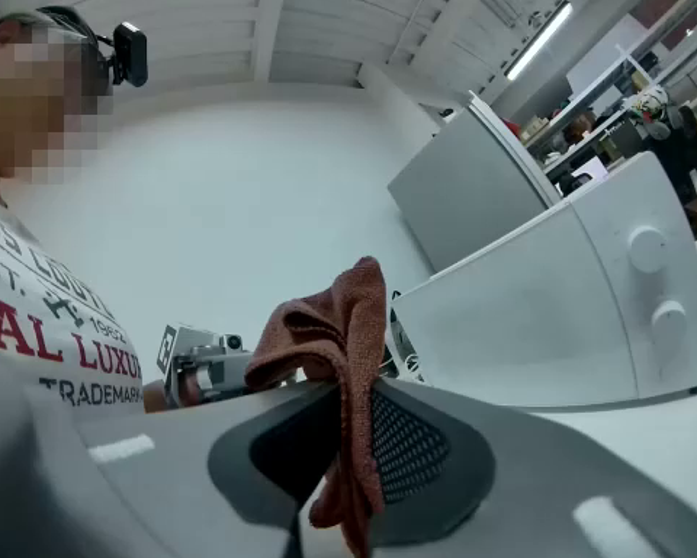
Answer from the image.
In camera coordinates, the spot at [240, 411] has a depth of 68 mm.
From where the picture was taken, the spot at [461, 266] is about 289 mm away.
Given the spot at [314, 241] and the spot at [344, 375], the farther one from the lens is the spot at [314, 241].
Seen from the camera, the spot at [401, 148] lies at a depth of 1413 mm.
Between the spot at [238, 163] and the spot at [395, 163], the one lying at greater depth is the spot at [395, 163].
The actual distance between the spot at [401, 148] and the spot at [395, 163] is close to 215 mm.
